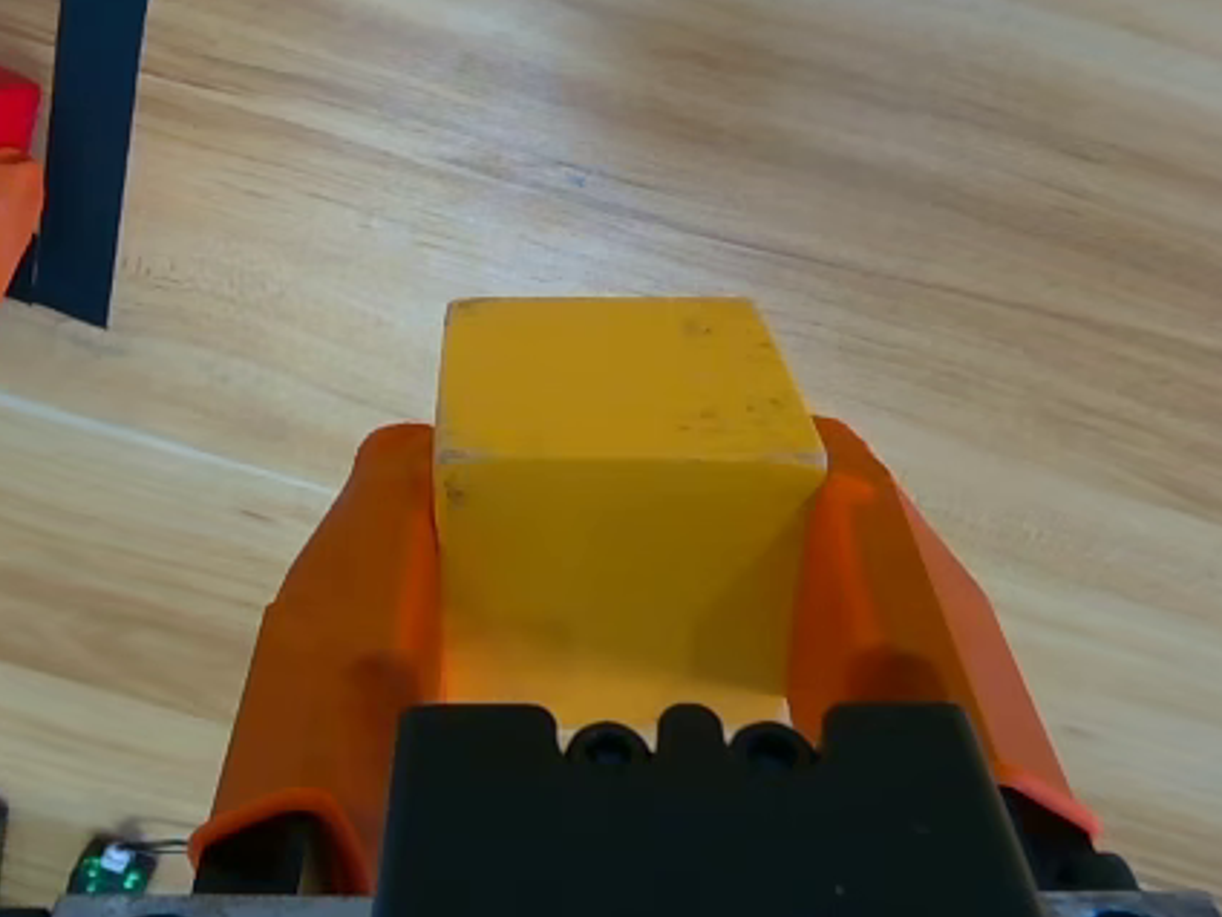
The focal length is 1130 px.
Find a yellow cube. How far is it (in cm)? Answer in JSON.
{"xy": [629, 457], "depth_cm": 12.0}
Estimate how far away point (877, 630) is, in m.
0.103
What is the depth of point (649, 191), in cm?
26.3
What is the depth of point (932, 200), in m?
0.258
